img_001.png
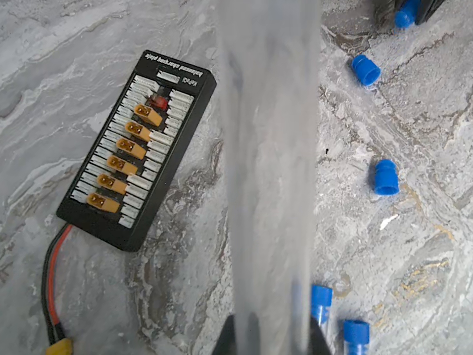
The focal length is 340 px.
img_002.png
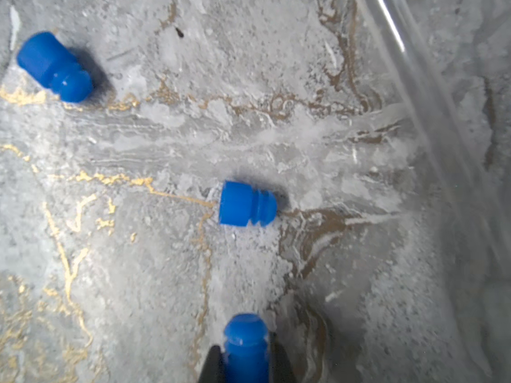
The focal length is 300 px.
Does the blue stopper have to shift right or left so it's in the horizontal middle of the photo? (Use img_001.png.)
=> left
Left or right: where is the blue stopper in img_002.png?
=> left
